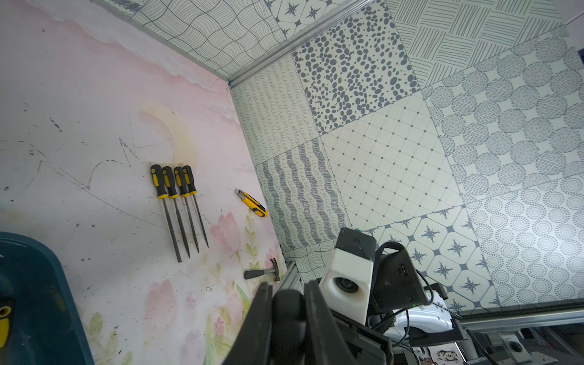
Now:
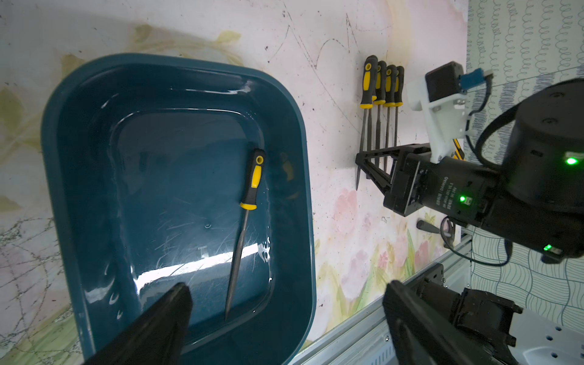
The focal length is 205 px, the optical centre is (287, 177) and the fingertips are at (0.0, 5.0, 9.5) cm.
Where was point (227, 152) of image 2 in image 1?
out of view
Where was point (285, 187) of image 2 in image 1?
[56, 324]
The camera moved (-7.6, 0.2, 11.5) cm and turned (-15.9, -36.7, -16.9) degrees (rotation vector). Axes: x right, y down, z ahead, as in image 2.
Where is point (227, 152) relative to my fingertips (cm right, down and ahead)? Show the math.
Same point in image 1: out of view, so can't triangulate
Depth ≈ 21.3 cm
Right of the camera = (x - centre x) * depth / focal length = (227 - 287) * 21.3 / 205 = -6.2 cm
Down from the camera = (y - centre y) * depth / focal length = (152 - 177) * 21.3 / 205 = -2.6 cm
Offset = (right, down, depth) - fingertips = (-6.2, -2.6, 21.3) - (0.0, 5.0, 9.5) = (-6.2, -7.6, 11.8) cm
Between the fingers? no
